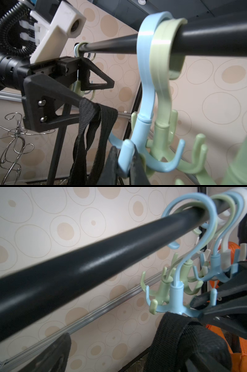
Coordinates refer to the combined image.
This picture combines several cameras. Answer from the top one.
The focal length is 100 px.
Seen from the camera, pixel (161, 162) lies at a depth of 9.6 centimeters.
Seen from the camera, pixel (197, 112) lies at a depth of 41.9 centimeters.
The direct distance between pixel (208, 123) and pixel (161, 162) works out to 39.7 centimeters.
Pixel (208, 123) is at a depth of 37.9 centimeters.
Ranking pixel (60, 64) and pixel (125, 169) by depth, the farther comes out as pixel (60, 64).
